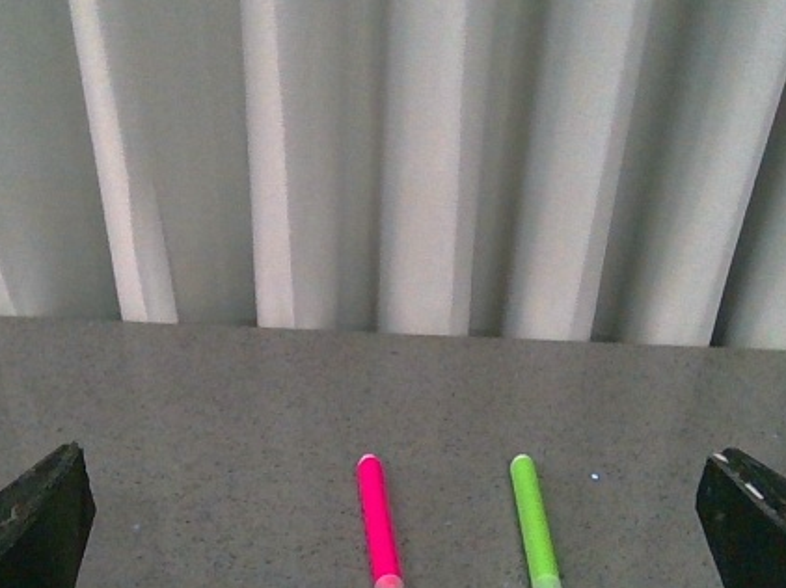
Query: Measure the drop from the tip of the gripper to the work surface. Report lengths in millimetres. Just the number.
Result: 273
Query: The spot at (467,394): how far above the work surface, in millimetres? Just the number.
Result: 0
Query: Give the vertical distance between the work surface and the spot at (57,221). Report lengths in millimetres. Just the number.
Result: 82
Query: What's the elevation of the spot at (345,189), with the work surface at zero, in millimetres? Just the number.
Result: 118
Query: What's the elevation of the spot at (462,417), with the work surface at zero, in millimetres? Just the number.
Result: 0
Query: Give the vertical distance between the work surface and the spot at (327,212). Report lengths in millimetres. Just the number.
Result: 103
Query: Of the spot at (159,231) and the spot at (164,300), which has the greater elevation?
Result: spot at (159,231)
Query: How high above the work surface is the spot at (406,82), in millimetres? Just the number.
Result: 212
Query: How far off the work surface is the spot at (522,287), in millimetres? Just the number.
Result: 37
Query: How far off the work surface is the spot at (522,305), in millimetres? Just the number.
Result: 19
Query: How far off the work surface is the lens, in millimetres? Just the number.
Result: 343
